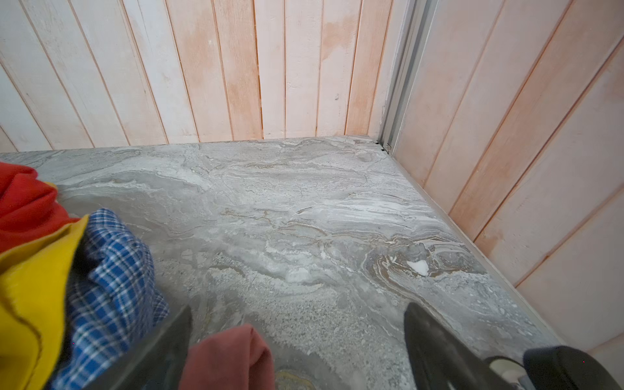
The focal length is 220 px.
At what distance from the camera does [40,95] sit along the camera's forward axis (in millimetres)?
392

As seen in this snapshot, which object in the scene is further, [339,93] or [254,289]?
[339,93]

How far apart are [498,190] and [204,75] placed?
1.638 feet

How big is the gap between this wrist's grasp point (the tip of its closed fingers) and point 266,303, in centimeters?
12.0

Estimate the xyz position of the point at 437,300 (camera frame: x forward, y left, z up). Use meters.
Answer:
(0.207, -0.133, -0.097)

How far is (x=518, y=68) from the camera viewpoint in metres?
0.258

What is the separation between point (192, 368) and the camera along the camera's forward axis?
0.138 meters

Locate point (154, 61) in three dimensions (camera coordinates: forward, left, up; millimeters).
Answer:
(389, 254, 217)

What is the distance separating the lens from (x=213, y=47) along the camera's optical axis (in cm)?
39.0

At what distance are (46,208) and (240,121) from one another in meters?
0.360

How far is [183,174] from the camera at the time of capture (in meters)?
0.361

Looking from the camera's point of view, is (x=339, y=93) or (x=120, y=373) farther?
(x=339, y=93)

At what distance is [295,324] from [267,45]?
41.6 centimetres

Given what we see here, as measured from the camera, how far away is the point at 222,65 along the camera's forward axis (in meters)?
0.405

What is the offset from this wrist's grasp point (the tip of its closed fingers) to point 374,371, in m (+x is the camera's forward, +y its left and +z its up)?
(0.070, -0.060, -0.077)

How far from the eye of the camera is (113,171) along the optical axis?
36.5cm

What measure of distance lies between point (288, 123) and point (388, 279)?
1.171ft

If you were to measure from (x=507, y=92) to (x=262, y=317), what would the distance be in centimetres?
37.4

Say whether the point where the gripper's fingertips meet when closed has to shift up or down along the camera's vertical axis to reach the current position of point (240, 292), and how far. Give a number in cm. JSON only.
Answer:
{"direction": "down", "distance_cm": 4.1}

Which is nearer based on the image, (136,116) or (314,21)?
(314,21)

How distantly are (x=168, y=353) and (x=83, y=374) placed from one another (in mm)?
34

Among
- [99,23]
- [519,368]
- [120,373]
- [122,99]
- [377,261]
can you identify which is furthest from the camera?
[122,99]

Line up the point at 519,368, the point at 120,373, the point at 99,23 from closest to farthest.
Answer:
1. the point at 120,373
2. the point at 519,368
3. the point at 99,23

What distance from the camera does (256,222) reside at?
11.01 inches

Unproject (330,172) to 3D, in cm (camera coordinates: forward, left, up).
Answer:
(37.2, -5.7, 3.0)

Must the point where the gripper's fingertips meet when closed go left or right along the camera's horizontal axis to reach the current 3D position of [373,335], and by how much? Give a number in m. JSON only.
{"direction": "right", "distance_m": 0.065}

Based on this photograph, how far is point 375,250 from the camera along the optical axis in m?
0.249
